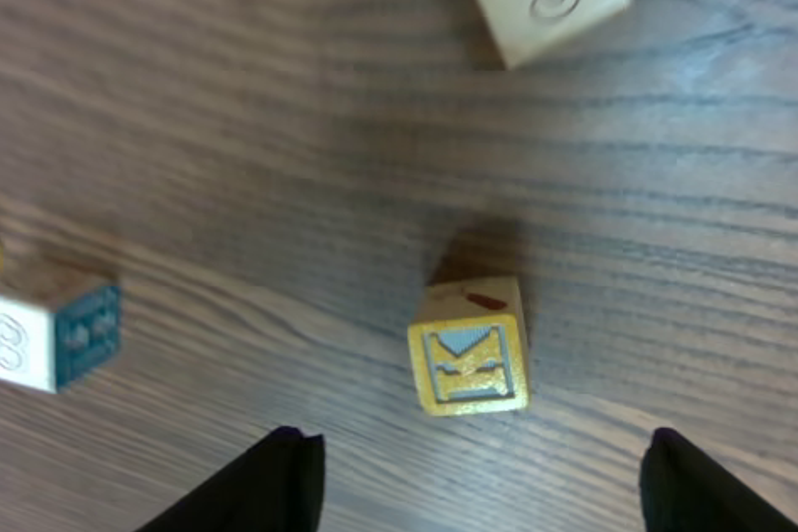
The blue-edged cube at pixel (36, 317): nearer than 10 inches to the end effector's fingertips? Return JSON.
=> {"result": true}
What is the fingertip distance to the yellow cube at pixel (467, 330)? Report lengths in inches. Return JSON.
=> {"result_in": 2.1}
